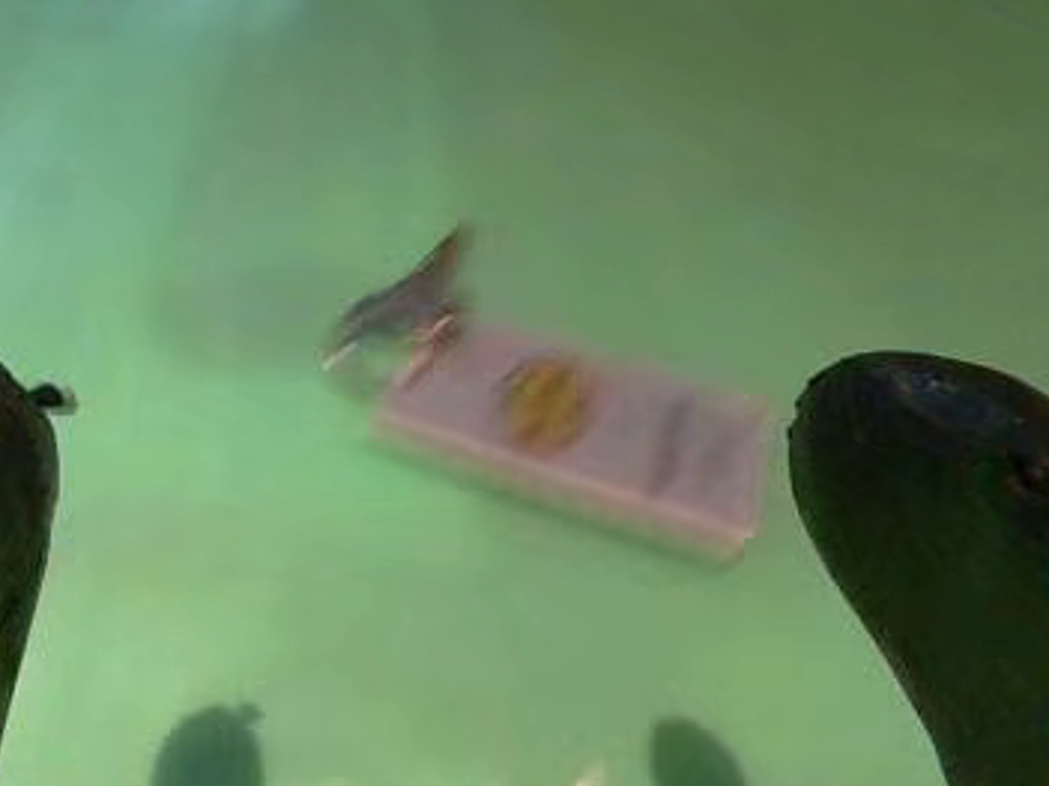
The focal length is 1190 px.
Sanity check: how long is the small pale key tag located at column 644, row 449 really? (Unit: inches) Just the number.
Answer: 3.3
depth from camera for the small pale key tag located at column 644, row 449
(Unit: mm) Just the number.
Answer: 268
